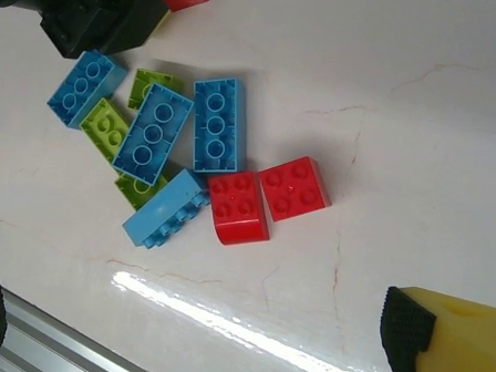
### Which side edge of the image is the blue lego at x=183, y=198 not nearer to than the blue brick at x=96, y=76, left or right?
left

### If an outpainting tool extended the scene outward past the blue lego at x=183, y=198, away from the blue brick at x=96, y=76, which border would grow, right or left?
right

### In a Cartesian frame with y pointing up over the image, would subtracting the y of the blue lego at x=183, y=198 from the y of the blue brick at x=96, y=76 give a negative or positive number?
positive

